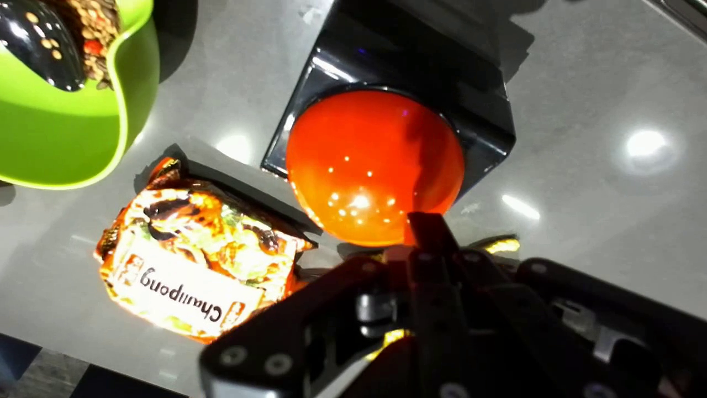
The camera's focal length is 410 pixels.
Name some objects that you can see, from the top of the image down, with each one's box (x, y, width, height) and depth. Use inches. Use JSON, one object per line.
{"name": "green bowl", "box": [0, 0, 160, 190], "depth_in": 10.9}
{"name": "black spoon", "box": [0, 0, 86, 92], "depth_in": 9.9}
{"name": "orange bowl", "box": [286, 90, 178, 157], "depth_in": 6.9}

